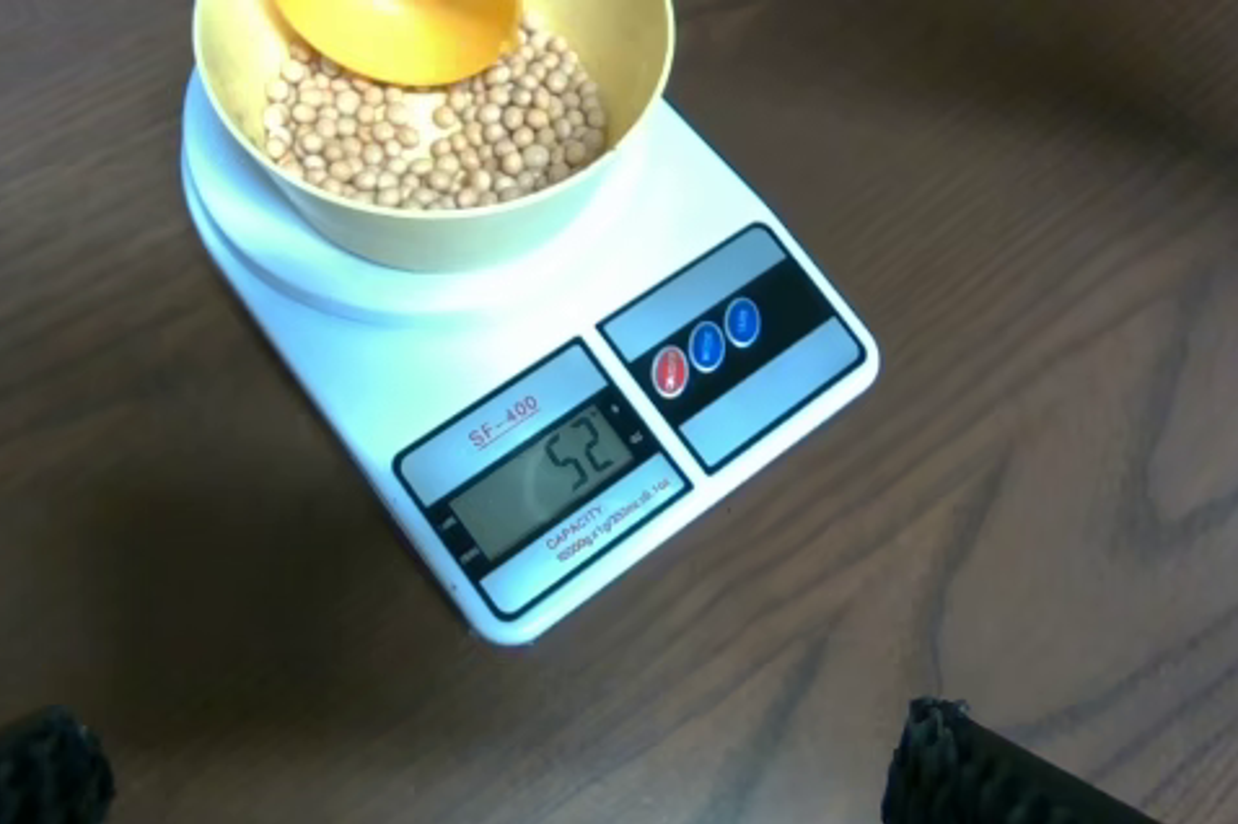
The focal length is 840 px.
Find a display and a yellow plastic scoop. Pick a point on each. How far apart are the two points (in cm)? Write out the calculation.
Display: at (576, 457), depth ~ 23.9 cm
Yellow plastic scoop: at (420, 42), depth ~ 24.1 cm
Difference across the image ~ 12.7 cm
Depth difference = 24.1 - 23.9 = 0.2 cm
Straight-line distance = sqrt(difference across the image**2 + depth difference**2) = sqrt(12.7**2 + 0.2**2) = 12.7 cm
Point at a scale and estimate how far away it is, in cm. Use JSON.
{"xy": [563, 389], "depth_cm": 24.4}
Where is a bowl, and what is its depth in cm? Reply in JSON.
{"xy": [449, 234], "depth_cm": 21.3}
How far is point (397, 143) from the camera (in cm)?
23.2
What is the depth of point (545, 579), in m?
0.229
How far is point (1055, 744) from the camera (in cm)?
23.5
